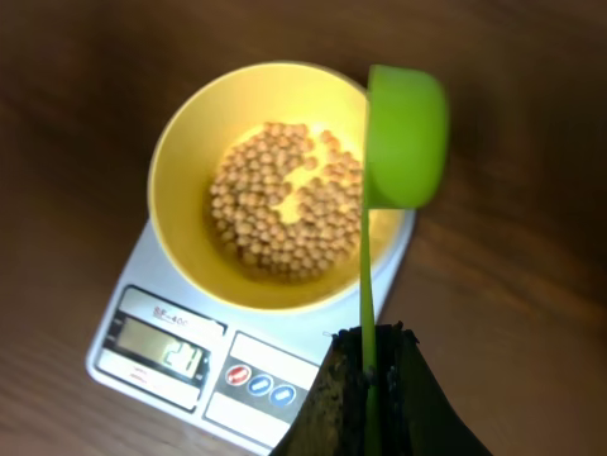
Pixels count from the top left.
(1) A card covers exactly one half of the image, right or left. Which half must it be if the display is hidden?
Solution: left
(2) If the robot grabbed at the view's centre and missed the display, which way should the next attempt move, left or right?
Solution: left
